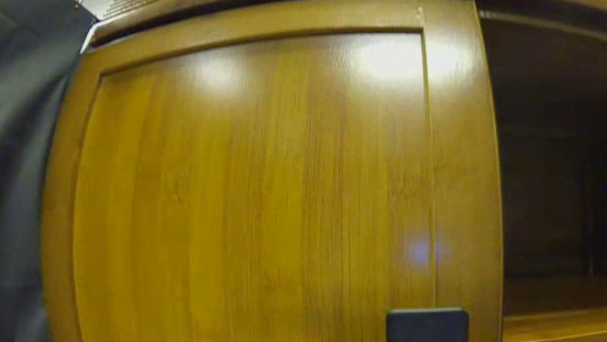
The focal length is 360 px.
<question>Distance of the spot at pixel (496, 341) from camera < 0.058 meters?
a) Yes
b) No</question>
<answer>b)</answer>
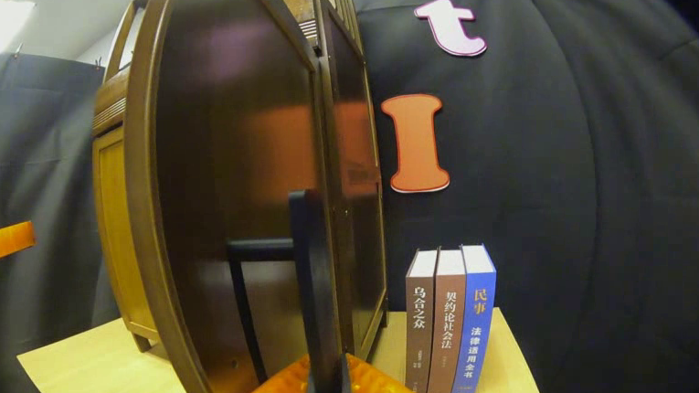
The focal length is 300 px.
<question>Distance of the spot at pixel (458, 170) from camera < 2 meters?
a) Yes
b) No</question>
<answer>a)</answer>
